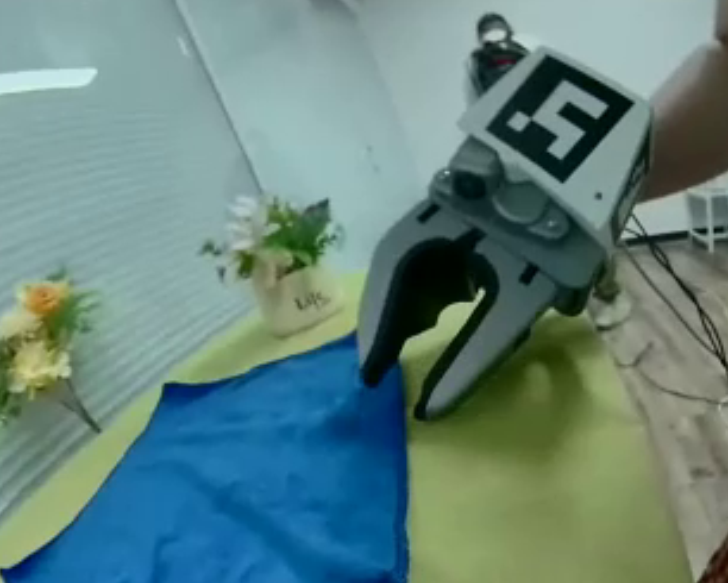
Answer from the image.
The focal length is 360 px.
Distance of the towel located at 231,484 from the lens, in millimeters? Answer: About 177 millimeters
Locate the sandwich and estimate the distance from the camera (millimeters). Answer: I don't see any sandwich in this image.
